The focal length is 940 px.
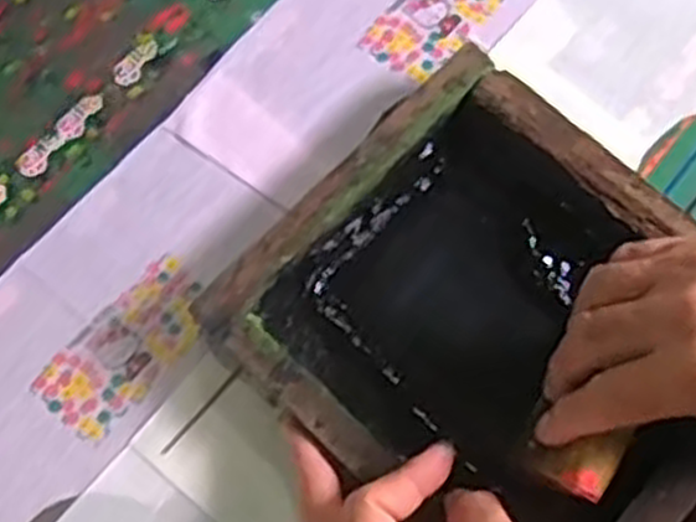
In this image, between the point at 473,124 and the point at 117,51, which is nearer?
the point at 473,124

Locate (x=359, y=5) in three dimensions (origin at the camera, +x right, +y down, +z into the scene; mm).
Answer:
(7, -156, 573)

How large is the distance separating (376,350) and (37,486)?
18.6 centimetres

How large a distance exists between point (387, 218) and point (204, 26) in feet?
0.56

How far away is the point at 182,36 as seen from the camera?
1.885 feet

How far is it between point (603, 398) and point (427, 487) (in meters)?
0.09

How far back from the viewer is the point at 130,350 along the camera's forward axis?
1.671 feet

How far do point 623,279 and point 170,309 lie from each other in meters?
0.24

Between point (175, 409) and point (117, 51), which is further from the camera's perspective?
point (117, 51)

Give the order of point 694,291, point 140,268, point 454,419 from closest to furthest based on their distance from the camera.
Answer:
point 694,291 < point 454,419 < point 140,268

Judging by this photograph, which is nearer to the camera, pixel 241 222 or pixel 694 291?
pixel 694 291

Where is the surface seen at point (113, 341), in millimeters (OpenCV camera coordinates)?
(-125, 43, 512)

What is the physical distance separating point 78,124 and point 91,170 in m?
0.03

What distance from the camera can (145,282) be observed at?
1.714ft

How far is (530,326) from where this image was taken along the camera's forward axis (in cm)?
49.3

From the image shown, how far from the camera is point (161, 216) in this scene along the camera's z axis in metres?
0.54

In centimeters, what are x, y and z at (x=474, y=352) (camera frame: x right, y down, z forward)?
(6.6, 4.8, 49.3)

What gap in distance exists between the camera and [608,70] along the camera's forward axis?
0.55 metres

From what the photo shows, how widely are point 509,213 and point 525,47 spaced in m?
0.12

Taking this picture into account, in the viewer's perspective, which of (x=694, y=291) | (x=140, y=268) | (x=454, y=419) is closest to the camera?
(x=694, y=291)

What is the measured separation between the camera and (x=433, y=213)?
51.8 cm

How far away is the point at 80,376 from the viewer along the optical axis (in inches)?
20.03

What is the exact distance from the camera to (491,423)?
0.47 meters
